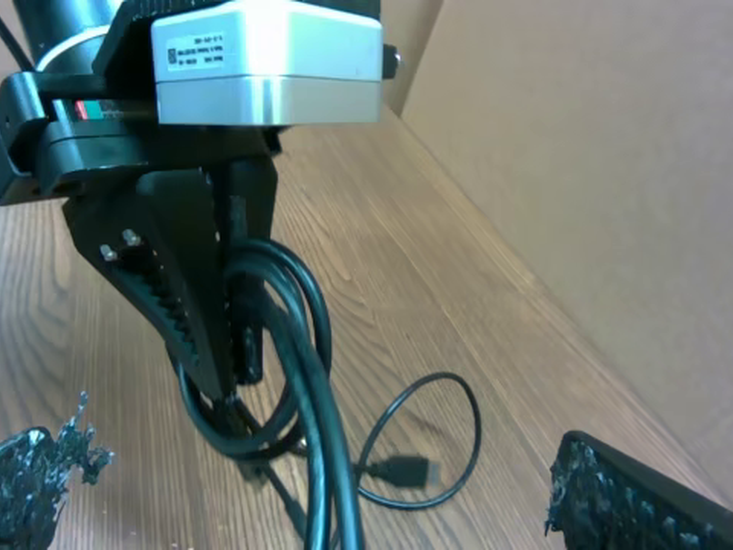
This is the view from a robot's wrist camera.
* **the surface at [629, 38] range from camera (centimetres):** 54.6
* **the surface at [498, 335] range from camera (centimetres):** 54.8
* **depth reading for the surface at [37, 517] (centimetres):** 7.8
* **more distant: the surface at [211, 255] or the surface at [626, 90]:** surface at [626, 90]
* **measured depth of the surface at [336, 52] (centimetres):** 10.2
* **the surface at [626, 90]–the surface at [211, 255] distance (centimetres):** 54.8
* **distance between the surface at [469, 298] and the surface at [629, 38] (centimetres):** 32.0
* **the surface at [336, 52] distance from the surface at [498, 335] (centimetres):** 48.3
